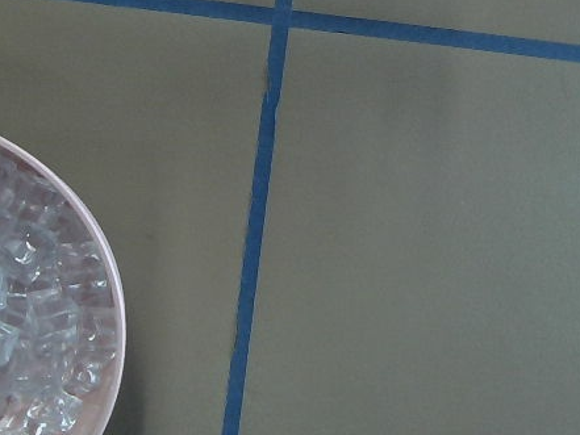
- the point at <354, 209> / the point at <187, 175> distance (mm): 103
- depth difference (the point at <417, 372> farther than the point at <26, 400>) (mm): 66
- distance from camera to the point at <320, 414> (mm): 378
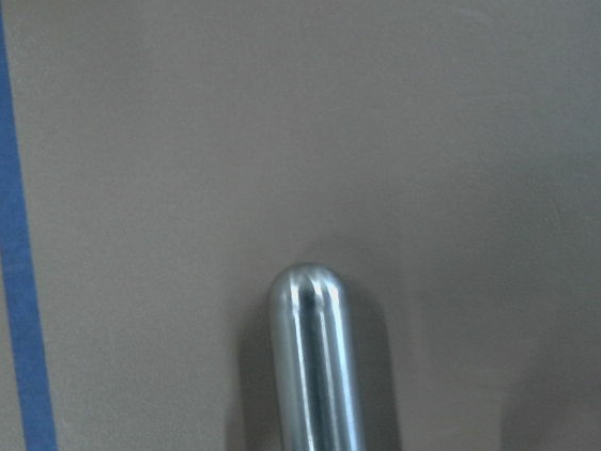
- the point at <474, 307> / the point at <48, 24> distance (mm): 164
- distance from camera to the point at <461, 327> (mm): 158
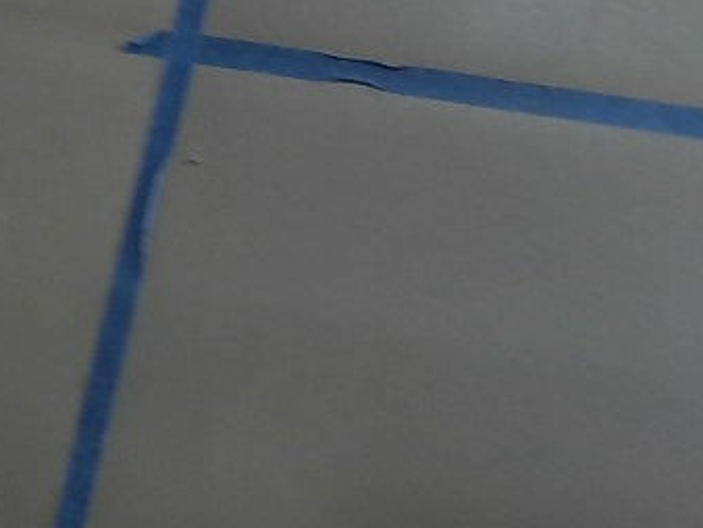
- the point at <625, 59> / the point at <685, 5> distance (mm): 27
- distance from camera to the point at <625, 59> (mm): 308
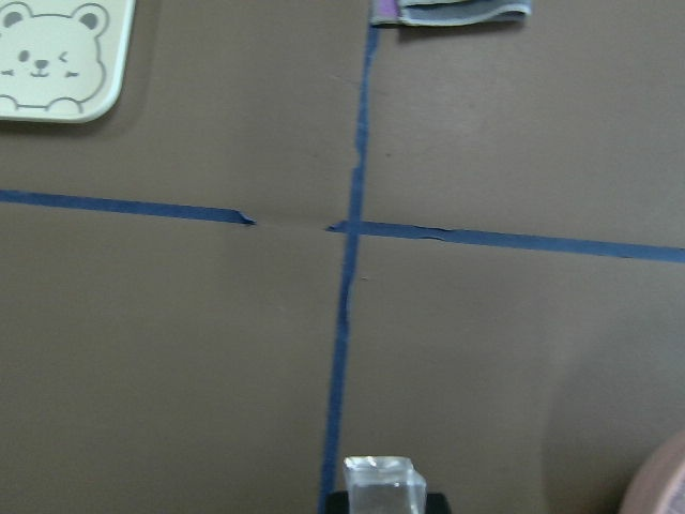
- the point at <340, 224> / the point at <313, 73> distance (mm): 124
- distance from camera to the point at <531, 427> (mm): 330
